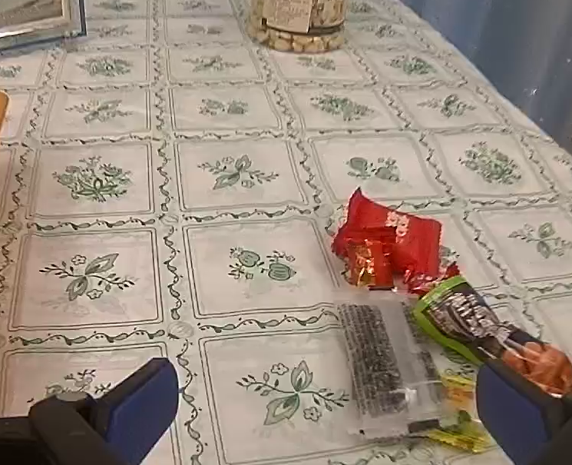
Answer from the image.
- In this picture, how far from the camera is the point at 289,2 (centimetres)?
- ~51.8 centimetres
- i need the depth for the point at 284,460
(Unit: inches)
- ~9.2 inches
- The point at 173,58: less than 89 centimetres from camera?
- yes
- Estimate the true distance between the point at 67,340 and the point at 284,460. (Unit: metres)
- ~0.122 metres
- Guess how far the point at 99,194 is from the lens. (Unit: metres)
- ~0.353 metres
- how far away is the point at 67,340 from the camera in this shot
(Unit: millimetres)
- ~268 millimetres
